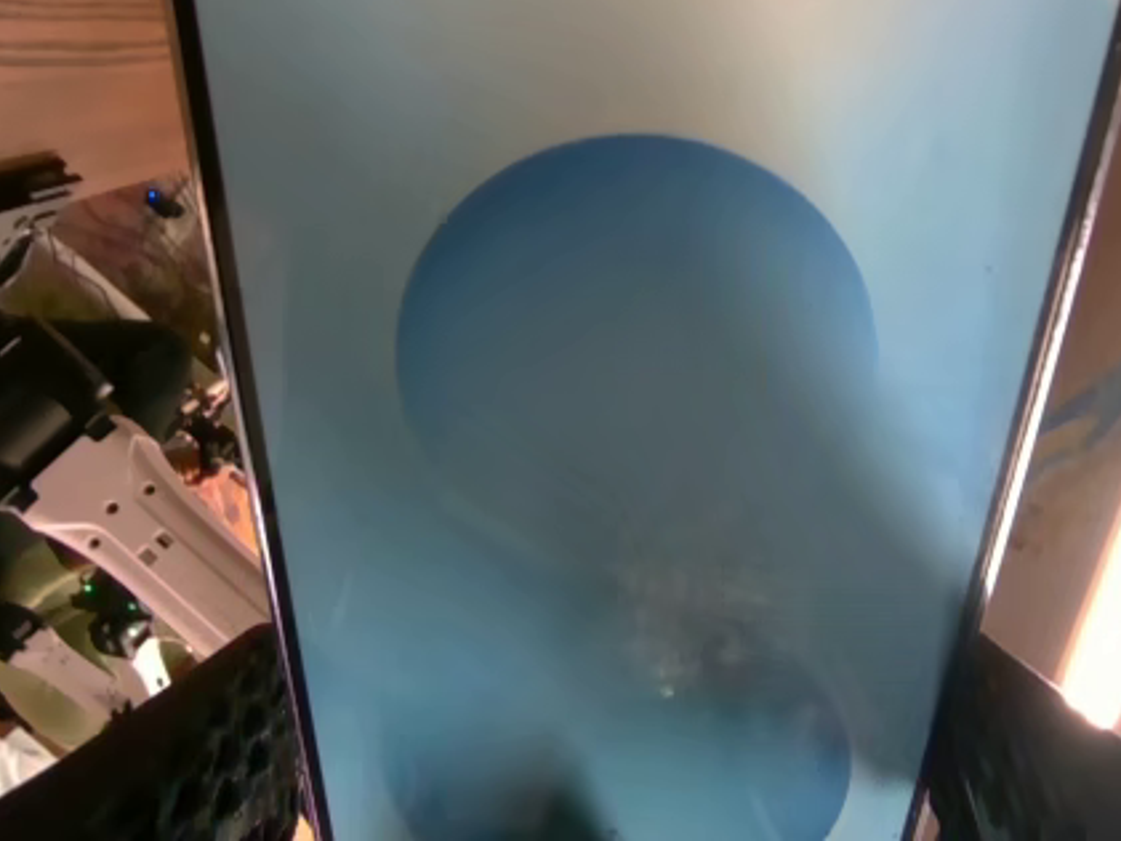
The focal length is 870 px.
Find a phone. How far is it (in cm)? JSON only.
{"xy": [651, 139], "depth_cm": 6.7}
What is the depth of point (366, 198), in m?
0.07
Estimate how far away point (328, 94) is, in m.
0.07
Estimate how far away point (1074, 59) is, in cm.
6.4
